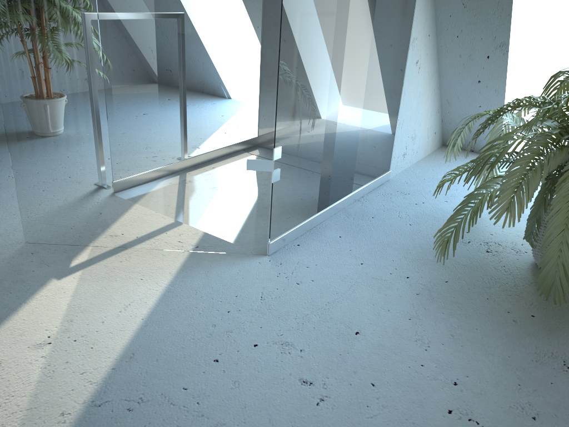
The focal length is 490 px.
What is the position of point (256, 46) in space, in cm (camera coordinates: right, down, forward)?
(-10, -58, 172)

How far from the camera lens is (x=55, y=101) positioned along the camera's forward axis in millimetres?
1796

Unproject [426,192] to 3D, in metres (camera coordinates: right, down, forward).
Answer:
(0.82, -0.12, 2.84)

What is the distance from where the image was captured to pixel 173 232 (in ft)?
6.62

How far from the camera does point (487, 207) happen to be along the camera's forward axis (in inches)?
68.2

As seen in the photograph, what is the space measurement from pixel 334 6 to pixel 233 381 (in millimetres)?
1439

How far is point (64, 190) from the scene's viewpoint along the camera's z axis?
6.37ft

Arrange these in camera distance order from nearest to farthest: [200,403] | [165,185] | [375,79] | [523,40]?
[200,403] < [165,185] < [375,79] < [523,40]

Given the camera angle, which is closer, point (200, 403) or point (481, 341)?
point (200, 403)

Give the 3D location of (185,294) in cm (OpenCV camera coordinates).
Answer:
(-35, 29, 177)

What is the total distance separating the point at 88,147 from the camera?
1.87m

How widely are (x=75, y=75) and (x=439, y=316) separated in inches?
61.2

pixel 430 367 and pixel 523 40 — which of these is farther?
pixel 523 40

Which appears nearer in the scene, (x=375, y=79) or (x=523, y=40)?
(x=375, y=79)

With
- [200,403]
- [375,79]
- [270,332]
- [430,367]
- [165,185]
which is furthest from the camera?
[375,79]

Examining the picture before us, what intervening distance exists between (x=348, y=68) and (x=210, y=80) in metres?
0.70

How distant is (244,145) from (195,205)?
0.32 meters

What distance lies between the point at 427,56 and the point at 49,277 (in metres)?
2.37

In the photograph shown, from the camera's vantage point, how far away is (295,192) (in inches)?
82.9

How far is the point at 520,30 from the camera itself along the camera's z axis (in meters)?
2.91

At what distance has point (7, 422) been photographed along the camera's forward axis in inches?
48.4

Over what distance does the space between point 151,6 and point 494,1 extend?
187cm

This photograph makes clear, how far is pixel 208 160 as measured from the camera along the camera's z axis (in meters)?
1.89
